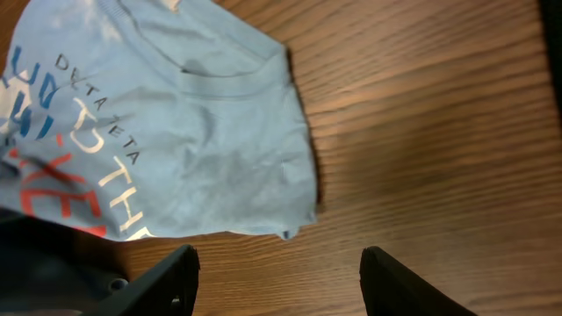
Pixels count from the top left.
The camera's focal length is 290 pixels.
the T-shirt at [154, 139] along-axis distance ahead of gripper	6.7 in
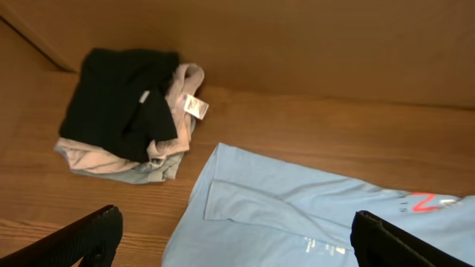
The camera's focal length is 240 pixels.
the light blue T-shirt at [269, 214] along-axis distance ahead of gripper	12.4 in
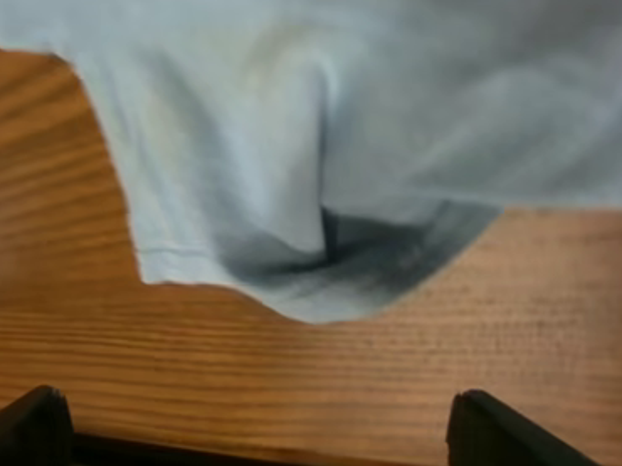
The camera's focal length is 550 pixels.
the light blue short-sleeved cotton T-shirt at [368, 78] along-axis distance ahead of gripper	3.5 in
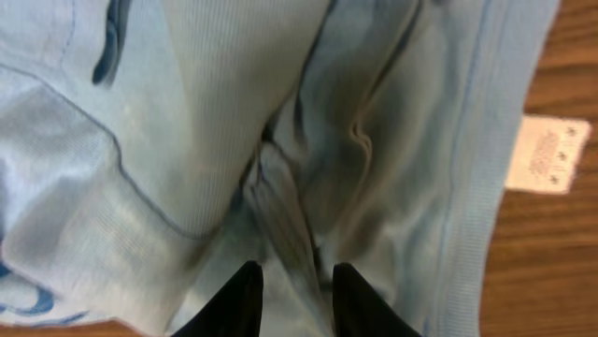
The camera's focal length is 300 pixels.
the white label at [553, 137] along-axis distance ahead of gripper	1.1 in
